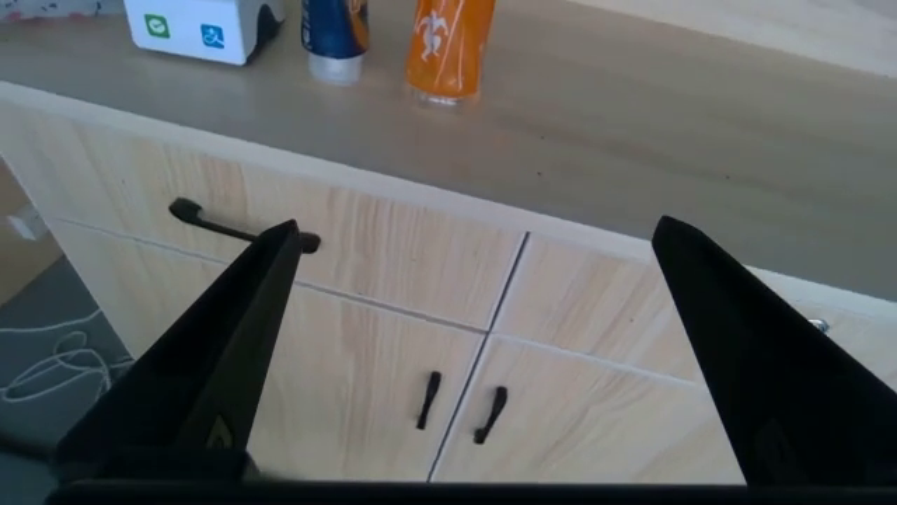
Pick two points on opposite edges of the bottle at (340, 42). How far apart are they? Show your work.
Actual span ≈ 5.3 cm
Edge pixels: (303, 42), (369, 42)
Apparent span = 369 - 303 = 66 px
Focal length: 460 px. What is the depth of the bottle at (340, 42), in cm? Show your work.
Depth = focal length × actual span / apparent span = 460 × 5.3 / 66 = 36.9 cm
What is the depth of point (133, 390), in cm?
7.0
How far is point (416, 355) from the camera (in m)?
0.49
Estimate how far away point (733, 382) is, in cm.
9.0
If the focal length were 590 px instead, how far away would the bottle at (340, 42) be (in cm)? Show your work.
Depth = focal length × actual span / apparent span = 590 × 5.3 / 66 = 47.4 cm
